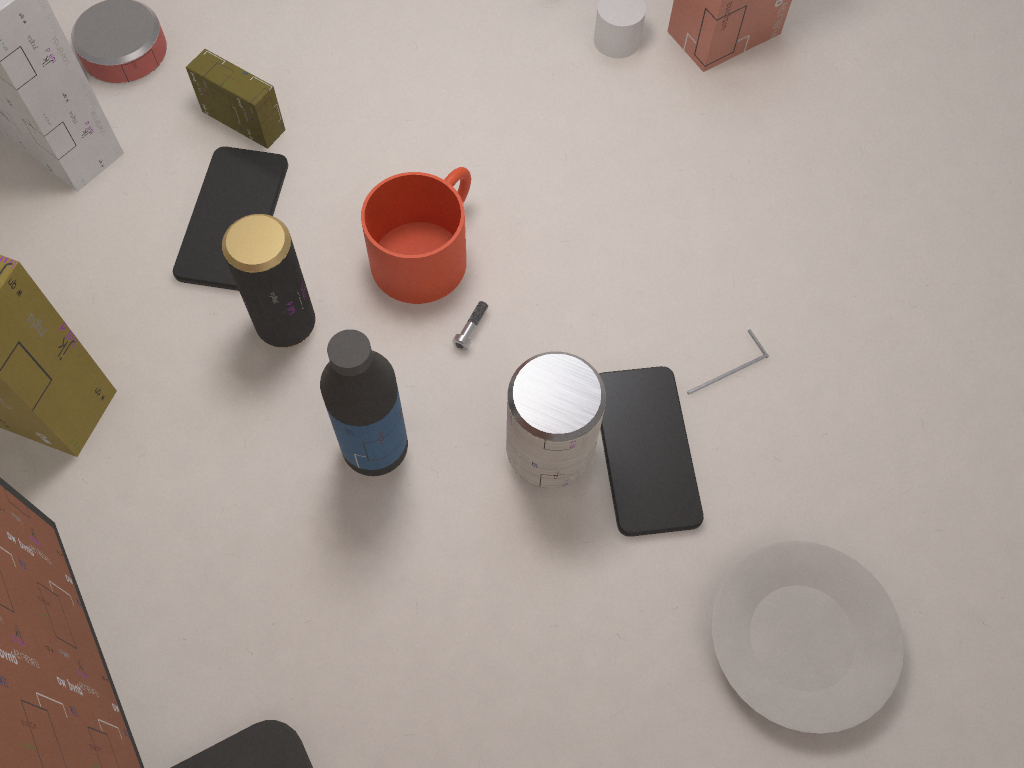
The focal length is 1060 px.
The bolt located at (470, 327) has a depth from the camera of 93 centimeters.
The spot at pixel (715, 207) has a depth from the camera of 100 centimeters.
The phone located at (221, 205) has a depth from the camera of 98 centimeters.
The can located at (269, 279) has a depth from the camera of 83 centimeters.
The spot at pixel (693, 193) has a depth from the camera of 101 centimeters.
